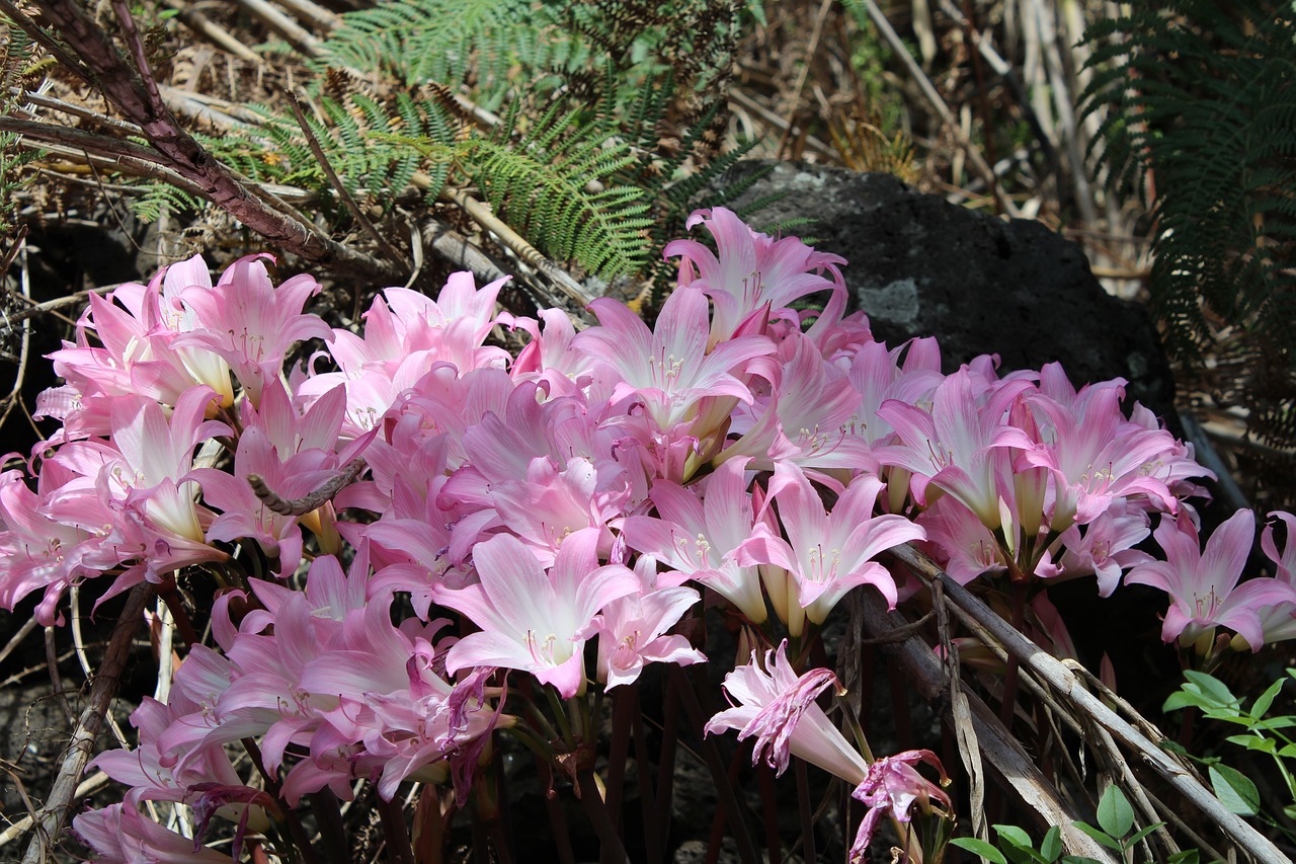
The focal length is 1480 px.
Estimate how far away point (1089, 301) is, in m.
1.040
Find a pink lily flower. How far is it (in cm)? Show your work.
Pixel: (535, 609)
Opposite edges: (446, 657), (628, 569)
Apparent size = sqrt((628 - 446)^2 + (657 - 569)^2) = 202 px
True size: about 8.7 cm
Distance from the camera = focal length * true size / apparent size = 1480 * 8.7 / 202 = 63.7 cm
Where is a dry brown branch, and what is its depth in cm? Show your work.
Pixel: (1090, 707)
Opposite edges: (896, 548), (1281, 859)
Apparent size = sqrt((1281 - 896)^2 + (859 - 548)^2) = 495 px
True size: about 22.3 cm
Distance from the camera = focal length * true size / apparent size = 1480 * 22.3 / 495 = 66.7 cm
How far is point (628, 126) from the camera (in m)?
1.051
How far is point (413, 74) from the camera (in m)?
1.142
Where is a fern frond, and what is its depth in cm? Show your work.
Pixel: (565, 190)
Opposite edges: (471, 139), (648, 253)
Apparent size = sqrt((648 - 471)^2 + (253 - 139)^2) = 211 px
True size: about 14.1 cm
Distance from the camera = focal length * true size / apparent size = 1480 * 14.1 / 211 = 98.9 cm
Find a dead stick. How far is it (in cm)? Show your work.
Pixel: (87, 728)
Opposite edges: (32, 863), (144, 585)
Apparent size = sqrt((144 - 32)^2 + (863 - 585)^2) = 300 px
True size: about 15.3 cm
Distance from the camera = focal length * true size / apparent size = 1480 * 15.3 / 300 = 75.5 cm
